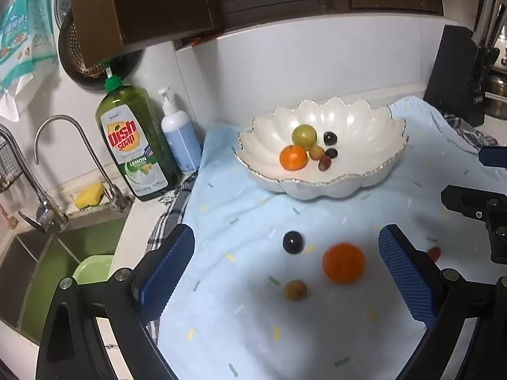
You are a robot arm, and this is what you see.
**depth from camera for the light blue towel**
178 millimetres

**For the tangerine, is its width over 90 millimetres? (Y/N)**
N

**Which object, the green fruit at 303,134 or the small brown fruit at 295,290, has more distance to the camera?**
the green fruit

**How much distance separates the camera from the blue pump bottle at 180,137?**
407 millimetres

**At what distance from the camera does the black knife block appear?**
384 millimetres

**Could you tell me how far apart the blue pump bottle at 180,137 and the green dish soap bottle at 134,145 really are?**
91 millimetres

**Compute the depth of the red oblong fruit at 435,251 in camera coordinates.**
209 millimetres

